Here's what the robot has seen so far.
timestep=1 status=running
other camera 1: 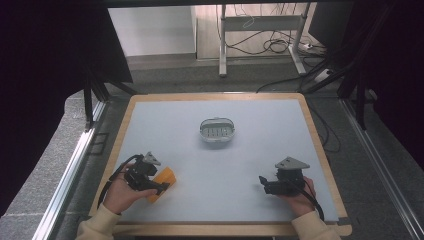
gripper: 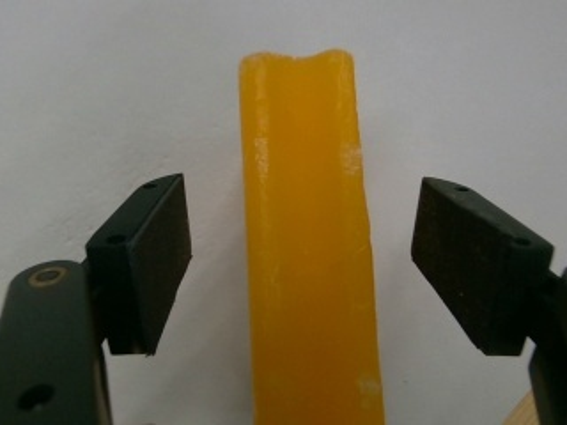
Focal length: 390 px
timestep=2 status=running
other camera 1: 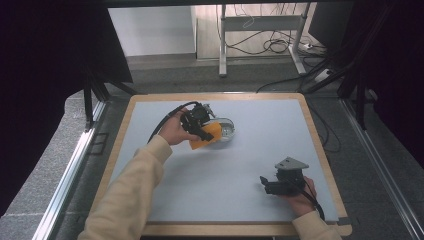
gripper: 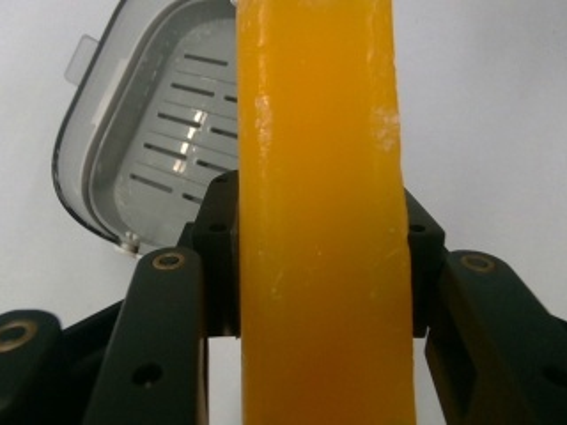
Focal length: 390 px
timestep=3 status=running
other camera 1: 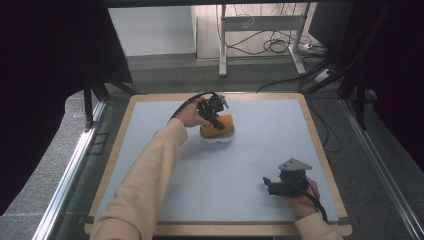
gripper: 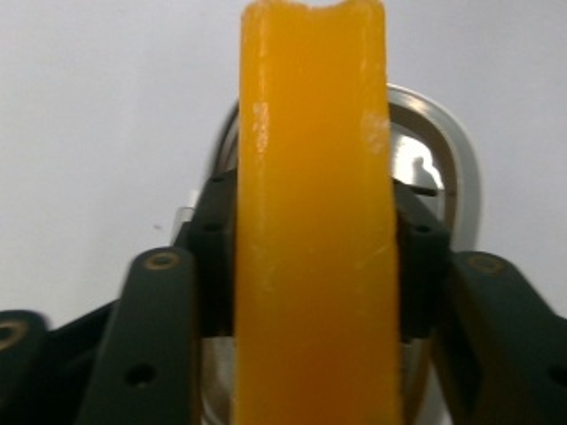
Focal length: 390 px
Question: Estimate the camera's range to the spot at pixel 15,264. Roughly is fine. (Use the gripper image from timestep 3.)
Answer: roughly 0.17 m

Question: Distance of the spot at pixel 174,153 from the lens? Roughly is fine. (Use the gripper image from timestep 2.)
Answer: roughly 0.18 m

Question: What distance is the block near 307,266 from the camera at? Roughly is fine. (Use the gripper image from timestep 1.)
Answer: roughly 0.09 m

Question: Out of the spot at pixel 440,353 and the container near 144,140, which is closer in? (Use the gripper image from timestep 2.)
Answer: the spot at pixel 440,353

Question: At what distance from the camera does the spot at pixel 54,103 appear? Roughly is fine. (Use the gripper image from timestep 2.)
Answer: roughly 0.22 m

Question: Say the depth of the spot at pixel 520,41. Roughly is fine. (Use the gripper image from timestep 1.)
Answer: roughly 0.17 m

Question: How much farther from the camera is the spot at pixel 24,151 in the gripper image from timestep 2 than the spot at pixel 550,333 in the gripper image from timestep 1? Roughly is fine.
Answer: 0.14 m

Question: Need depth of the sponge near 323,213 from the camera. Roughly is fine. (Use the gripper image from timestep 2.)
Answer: roughly 0.07 m

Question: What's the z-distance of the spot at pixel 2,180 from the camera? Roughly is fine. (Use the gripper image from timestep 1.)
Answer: roughly 0.15 m

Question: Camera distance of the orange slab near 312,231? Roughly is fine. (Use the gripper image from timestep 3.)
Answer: roughly 0.08 m

